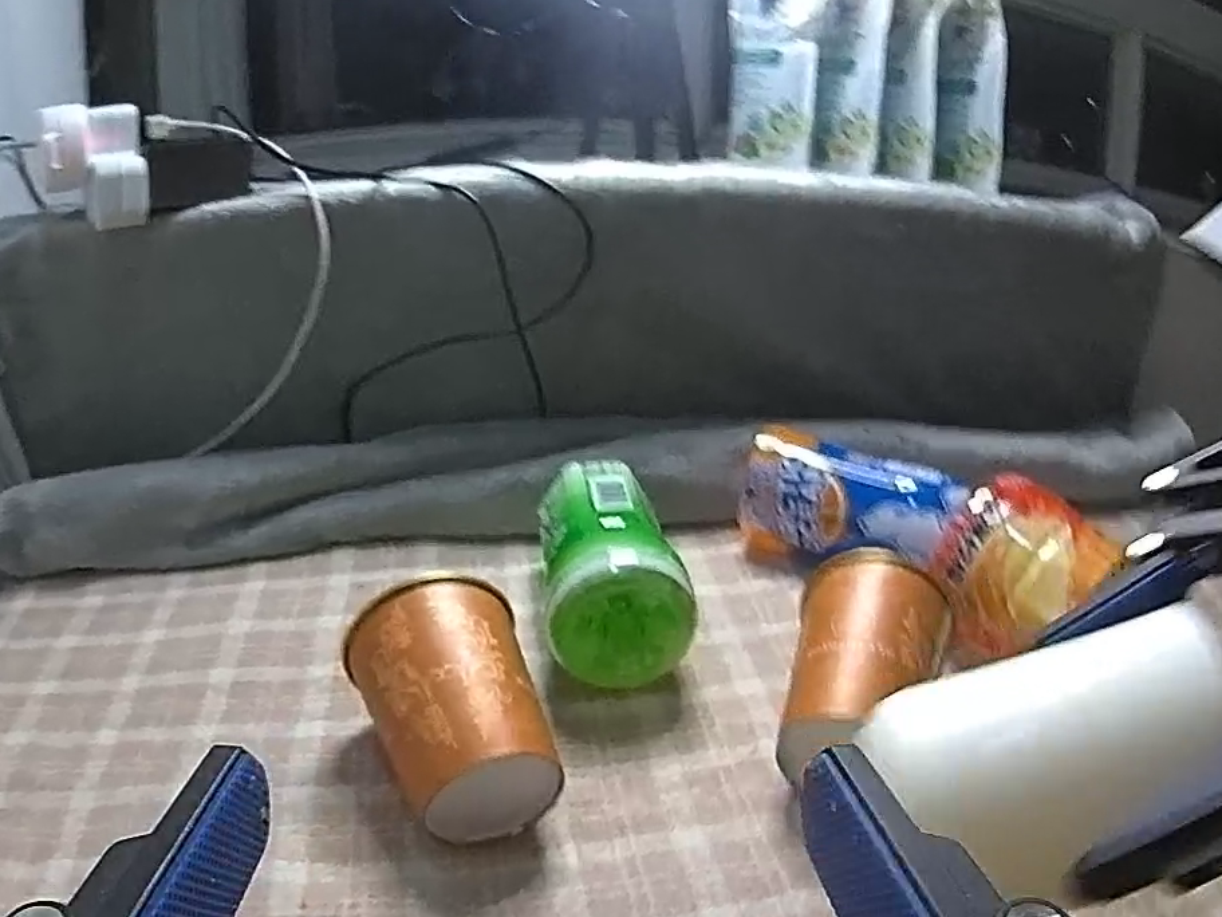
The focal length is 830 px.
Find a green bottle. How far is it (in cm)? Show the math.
Location: (622, 614)
Endpoints: (547, 579), (686, 569)
Size in pixels = √((686 - 547)² + (579 - 569)²) = 139 px
True size ≈ 5.8 cm
Depth = focal length · true size / size in pixels = 830 · 5.8 / 139 = 34.6 cm
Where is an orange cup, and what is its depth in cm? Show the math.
Location: (436, 669)
Endpoints: (410, 580), (491, 839)
Size in pixels = √((491 - 410)² + (839 - 580)²) = 271 px
True size ≈ 10.1 cm
Depth = focal length · true size / size in pixels = 830 · 10.1 / 271 = 30.9 cm
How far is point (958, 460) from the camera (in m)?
0.473
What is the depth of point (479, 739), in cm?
26.5
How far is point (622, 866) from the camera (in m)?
0.276
